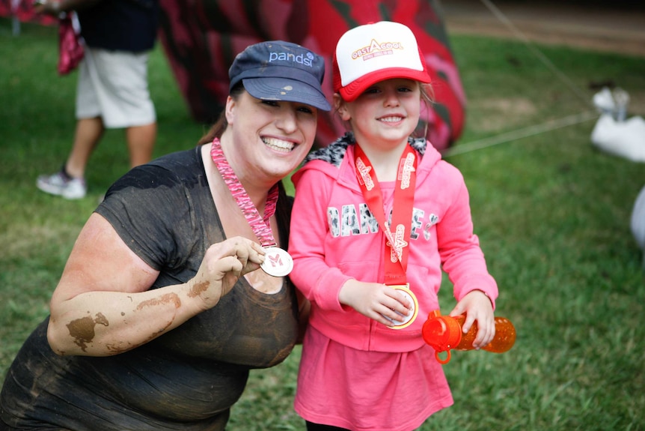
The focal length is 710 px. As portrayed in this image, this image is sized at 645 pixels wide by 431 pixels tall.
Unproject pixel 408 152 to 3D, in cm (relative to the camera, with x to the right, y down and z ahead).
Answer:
(26, -19, 214)

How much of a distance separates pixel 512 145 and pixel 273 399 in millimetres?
4825

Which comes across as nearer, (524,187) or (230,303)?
(230,303)

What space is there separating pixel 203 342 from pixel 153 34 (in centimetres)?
354

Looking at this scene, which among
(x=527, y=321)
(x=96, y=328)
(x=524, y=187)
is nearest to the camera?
(x=96, y=328)

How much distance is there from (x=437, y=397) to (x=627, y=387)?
1401 mm

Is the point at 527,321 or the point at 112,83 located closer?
the point at 527,321

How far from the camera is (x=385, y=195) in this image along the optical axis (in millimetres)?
2096

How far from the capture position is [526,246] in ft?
15.3

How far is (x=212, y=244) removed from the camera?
1.90 meters

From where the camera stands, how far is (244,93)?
2.00 m

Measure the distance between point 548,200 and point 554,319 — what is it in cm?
199

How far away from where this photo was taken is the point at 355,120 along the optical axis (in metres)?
2.12

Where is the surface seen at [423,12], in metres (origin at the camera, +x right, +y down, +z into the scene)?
(0.82, -1.64, 5.74)

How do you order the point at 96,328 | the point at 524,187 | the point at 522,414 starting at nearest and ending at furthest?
1. the point at 96,328
2. the point at 522,414
3. the point at 524,187

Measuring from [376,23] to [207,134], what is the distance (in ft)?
2.01

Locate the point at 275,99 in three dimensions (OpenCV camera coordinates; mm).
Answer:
(-124, -308, 1883)

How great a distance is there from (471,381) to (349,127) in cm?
147

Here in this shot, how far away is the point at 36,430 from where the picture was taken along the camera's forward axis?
1.99m

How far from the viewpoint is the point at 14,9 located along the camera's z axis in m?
13.3

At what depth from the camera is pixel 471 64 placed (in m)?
11.5

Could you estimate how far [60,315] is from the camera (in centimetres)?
179
